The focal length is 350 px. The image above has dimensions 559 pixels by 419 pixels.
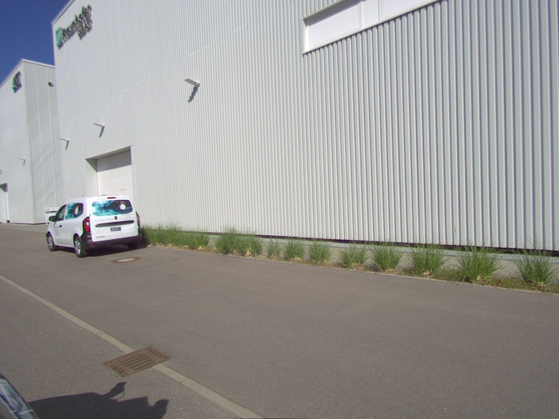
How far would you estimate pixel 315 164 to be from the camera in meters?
10.3

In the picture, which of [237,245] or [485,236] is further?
[237,245]

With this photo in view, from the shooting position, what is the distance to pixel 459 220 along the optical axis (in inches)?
307

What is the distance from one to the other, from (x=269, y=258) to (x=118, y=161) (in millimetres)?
15435

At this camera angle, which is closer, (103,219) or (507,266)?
(507,266)

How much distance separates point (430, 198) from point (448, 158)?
0.97 meters

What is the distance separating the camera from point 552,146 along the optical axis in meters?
6.68

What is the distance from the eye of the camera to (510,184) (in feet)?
23.8

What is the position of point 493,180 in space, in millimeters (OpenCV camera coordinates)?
(4479, -585, 7351)

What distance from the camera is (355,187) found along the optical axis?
9.47 meters

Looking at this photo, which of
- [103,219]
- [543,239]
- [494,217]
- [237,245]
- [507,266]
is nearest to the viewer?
[507,266]

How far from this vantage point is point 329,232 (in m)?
10.1

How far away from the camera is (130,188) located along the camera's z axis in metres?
19.5

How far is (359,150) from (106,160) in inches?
703

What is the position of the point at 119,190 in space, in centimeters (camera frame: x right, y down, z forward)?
(-950, -109, 2054)

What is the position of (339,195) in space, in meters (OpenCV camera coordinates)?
(1.70, -0.38, 9.81)

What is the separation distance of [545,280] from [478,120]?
377 centimetres

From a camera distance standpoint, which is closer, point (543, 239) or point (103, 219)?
point (543, 239)

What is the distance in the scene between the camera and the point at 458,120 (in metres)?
7.75

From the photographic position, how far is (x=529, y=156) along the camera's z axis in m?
7.01

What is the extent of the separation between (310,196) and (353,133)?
220 centimetres

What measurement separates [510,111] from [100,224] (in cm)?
1068

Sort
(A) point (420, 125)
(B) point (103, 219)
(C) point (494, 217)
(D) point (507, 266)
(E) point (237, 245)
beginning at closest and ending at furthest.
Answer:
(D) point (507, 266), (C) point (494, 217), (A) point (420, 125), (E) point (237, 245), (B) point (103, 219)
